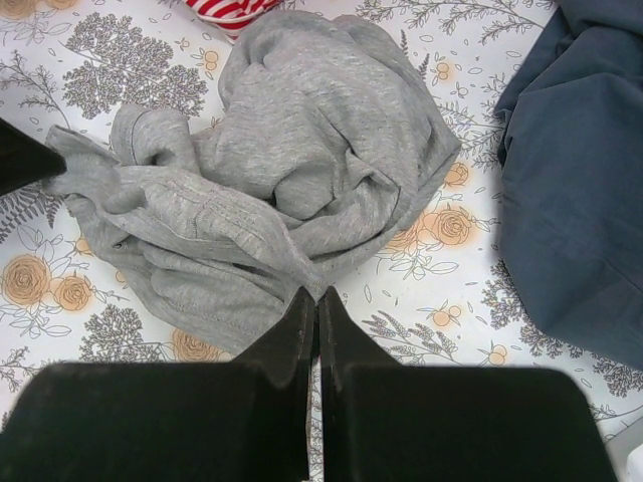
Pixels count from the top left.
Please identify which of the surface at <604, 148> and the surface at <89, 60> is nearest the camera.
the surface at <604, 148>

What's the distance from my viewpoint to the surface at <580, 237>? A rough figure will do. Say it as you would aloud.
twenty-five centimetres

what is distance of the surface at <54, 346> to the camera
A rough figure will do. Say it as you would aloud.
thirty centimetres

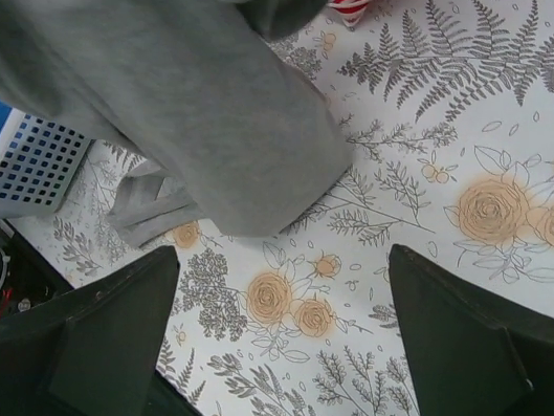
Please identify which of the surface at <320, 398> and the surface at <200, 289> is nearest the camera.
the surface at <320, 398>

What's the distance from my viewpoint to the surface at <304, 378>? A rough figure will do. Say it as you would aloud.
thirty centimetres

what is distance of the surface at <83, 415> to the camera
A rough figure will do. Say it as you would aloud.
eight centimetres

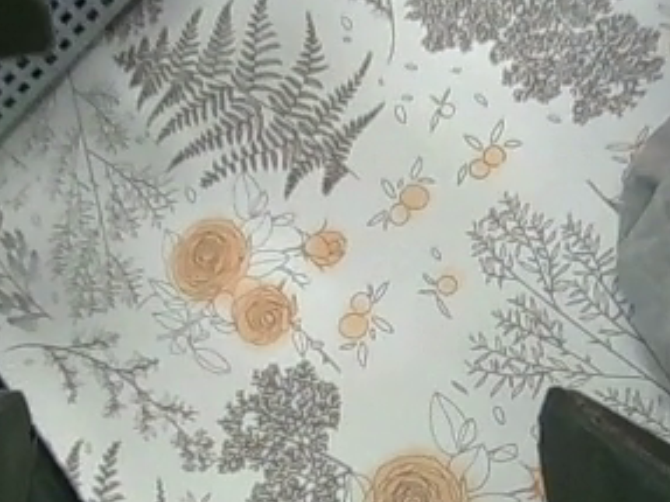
Please identify which of the surface at <71, 131> and the surface at <297, 393> is nearest the camera.
the surface at <297, 393>

What's the distance from my viewpoint to the surface at <10, 145>? A rough figure will do. Say it as you would aloud.
forty-nine centimetres

what is distance of the surface at <155, 131> to the camera
A rough figure will do. Say it as you would aloud.
forty-six centimetres

